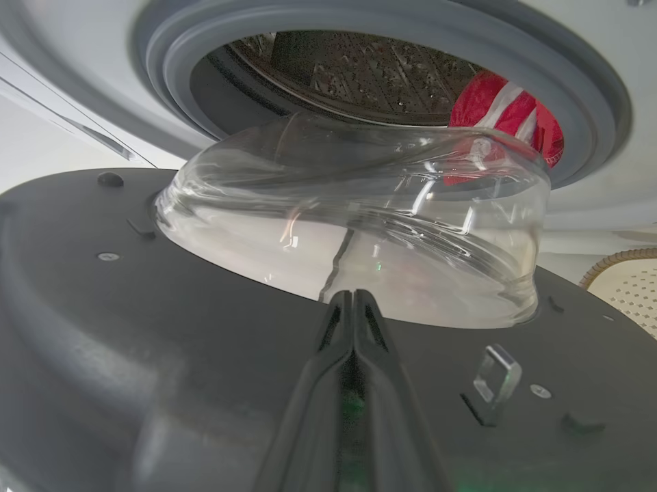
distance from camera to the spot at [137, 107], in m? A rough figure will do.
Close to 0.26 metres.
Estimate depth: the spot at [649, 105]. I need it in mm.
Around 125 millimetres.
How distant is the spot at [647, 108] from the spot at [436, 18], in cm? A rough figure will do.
Just about 10 centimetres.
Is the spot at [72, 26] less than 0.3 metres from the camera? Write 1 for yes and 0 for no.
1
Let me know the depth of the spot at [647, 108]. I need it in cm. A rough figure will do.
13 centimetres.
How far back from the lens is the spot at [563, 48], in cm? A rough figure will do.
Approximately 11 centimetres.
